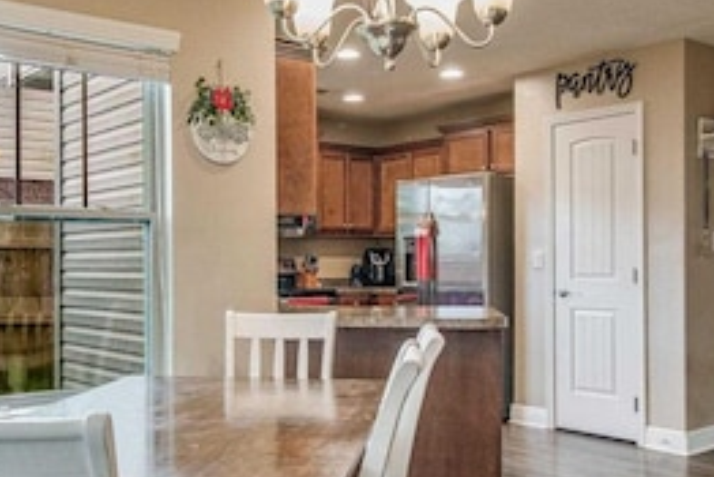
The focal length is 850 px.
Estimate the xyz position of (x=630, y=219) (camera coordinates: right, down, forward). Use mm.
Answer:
(1662, -110, 5270)

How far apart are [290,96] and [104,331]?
4.60 ft

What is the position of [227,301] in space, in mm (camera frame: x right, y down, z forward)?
(-567, 276, 3696)

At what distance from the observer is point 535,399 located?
5.76 metres

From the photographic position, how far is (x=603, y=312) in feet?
17.8

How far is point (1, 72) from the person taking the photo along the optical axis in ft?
10.5

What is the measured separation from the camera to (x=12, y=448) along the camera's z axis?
105 centimetres

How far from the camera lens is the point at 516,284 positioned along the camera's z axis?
5919 millimetres

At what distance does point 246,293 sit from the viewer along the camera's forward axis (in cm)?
376

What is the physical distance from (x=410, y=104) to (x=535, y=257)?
1812 millimetres

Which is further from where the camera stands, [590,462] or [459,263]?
[459,263]

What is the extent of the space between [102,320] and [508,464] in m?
2.42

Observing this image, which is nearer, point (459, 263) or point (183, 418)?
point (183, 418)

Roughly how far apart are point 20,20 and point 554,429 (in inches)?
162

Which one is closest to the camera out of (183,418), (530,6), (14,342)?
(183,418)

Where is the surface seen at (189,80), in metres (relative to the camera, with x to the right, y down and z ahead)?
(-0.71, -0.67, 3.61)

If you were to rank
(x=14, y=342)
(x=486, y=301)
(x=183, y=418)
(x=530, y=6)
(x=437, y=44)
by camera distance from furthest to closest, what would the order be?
1. (x=486, y=301)
2. (x=530, y=6)
3. (x=14, y=342)
4. (x=437, y=44)
5. (x=183, y=418)

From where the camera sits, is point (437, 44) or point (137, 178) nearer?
point (437, 44)

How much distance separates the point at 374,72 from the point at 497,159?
1.27 m

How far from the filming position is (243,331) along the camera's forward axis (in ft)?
9.78

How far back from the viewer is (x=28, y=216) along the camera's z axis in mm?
3210

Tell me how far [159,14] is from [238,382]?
1.65 meters

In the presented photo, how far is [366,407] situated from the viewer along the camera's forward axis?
2336mm
